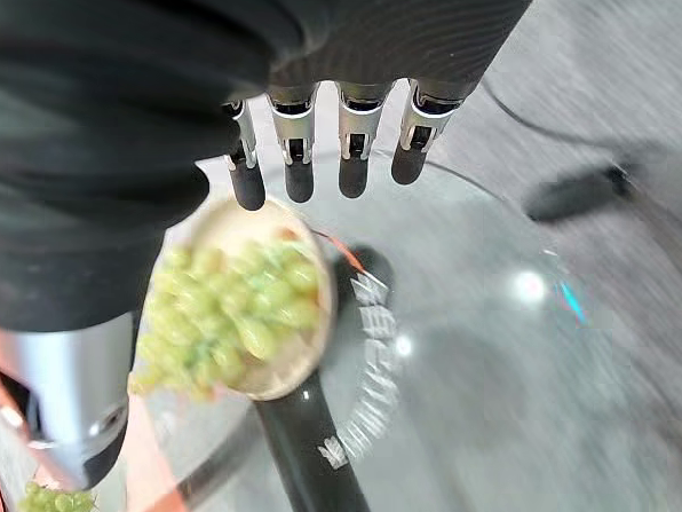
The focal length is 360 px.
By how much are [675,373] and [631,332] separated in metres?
0.09

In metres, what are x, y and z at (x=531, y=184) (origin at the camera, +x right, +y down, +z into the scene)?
(0.325, -0.120, 0.649)

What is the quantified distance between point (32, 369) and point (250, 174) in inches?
5.33

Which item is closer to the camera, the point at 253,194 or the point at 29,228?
the point at 29,228

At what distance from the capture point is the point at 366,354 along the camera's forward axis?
346 millimetres

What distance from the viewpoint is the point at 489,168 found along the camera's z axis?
0.67 meters

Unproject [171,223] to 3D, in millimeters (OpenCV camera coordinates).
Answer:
(-28, -5, 58)

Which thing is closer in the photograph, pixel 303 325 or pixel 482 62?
pixel 482 62

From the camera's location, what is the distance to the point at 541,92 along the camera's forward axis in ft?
2.12

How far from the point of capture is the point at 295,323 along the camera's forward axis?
285mm

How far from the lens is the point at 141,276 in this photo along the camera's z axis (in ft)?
0.21

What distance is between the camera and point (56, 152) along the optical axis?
0.04 metres

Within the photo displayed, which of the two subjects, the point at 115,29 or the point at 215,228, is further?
the point at 215,228

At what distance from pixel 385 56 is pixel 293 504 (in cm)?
42.1

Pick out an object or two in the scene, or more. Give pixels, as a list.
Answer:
- plate [304,360]

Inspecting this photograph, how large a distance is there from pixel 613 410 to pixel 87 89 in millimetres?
772

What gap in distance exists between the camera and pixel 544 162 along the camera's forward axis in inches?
25.32

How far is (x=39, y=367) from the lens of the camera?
62 mm
